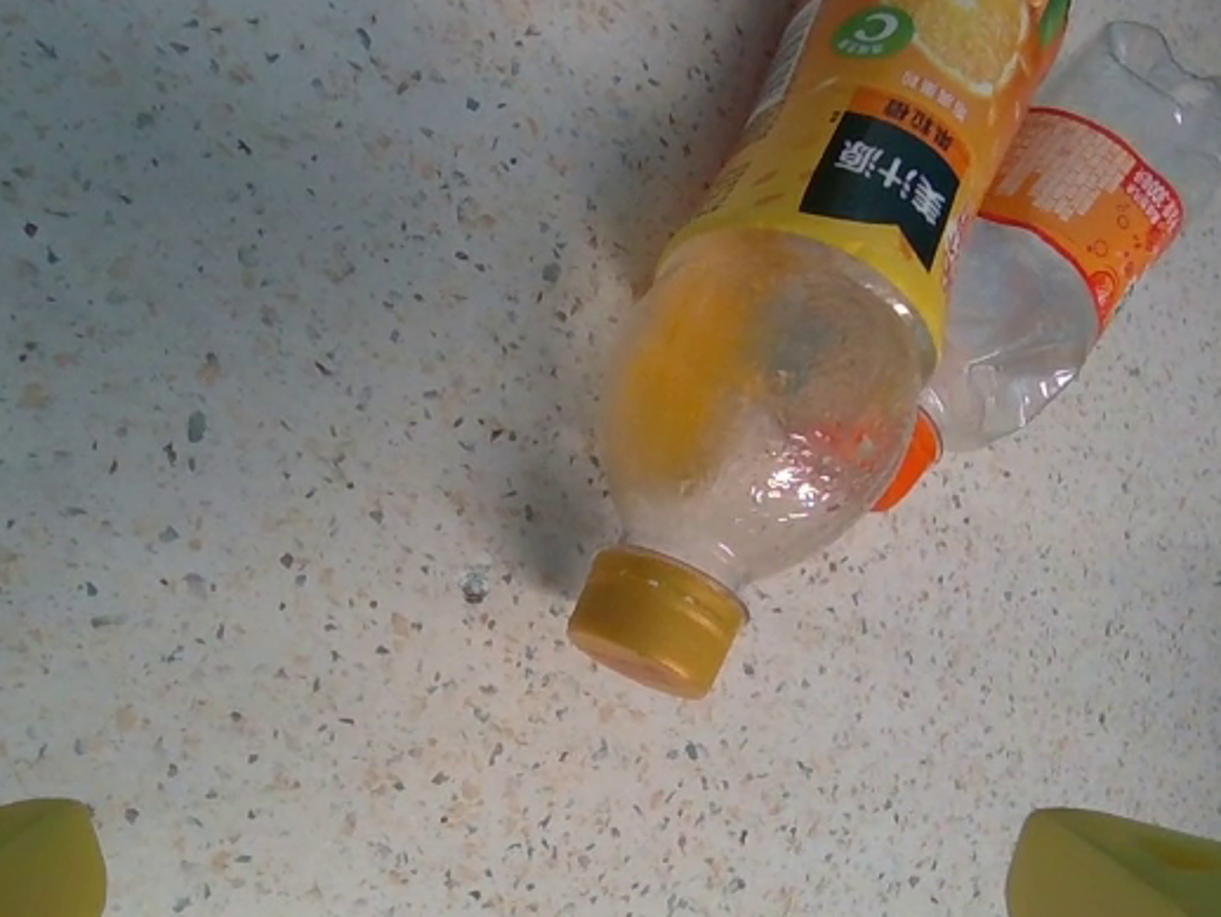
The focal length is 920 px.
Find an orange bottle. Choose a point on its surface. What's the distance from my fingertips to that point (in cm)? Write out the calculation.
Where the fingertips would meet: pixel (552, 852), depth ≈ 9.3 cm
Orange bottle: pixel (802, 352), depth ≈ 16.9 cm
Forward = object depth - fingertip depth = 16.9 - 9.3 = 7.6 cm
Right of the fingertips ≈ 4.7 cm
Down from the fingertips ≈ -6.4 cm
Straight-line distance = sqrt(forward^2 + right^2 + down^2) = sqrt(7.6^2 + 4.7^2 + (-6.4)^2) = 11.0 cm
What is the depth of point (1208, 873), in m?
0.07
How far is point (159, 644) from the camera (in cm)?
16.0
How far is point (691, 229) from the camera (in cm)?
18.7
